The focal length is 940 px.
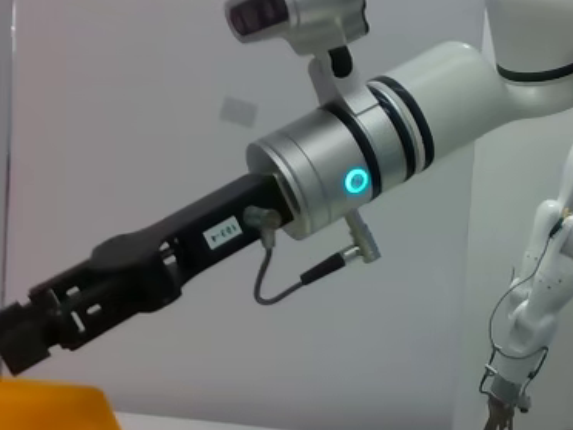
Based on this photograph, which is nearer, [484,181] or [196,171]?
[196,171]

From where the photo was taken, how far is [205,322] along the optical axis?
0.834 m

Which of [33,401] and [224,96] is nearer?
[33,401]

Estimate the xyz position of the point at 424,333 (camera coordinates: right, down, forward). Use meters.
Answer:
(0.119, 0.103, 0.803)

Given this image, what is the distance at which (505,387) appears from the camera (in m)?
1.992

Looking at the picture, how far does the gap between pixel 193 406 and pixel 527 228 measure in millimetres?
1899

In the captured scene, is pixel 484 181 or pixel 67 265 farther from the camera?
pixel 484 181

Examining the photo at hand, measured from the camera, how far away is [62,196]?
84.6 centimetres

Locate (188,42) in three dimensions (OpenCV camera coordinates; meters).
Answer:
(-0.084, -0.149, 0.816)

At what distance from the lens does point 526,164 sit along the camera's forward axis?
101.08 inches

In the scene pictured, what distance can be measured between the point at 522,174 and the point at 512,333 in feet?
2.456

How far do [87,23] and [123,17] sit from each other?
0.033 meters

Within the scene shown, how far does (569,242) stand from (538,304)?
0.468 feet

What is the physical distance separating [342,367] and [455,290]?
0.119 metres

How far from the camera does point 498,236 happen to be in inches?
101.94

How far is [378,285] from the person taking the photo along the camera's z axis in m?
0.807

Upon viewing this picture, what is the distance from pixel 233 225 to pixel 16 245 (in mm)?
405

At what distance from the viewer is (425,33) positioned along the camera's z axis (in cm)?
78.4

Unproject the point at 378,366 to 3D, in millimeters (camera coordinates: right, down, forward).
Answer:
(79, 131, 811)

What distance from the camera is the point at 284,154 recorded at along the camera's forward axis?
509 mm

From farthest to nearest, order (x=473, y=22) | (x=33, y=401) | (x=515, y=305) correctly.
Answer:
(x=515, y=305), (x=473, y=22), (x=33, y=401)

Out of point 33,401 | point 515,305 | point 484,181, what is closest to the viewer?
point 33,401

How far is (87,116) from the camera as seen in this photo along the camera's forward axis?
83.6cm
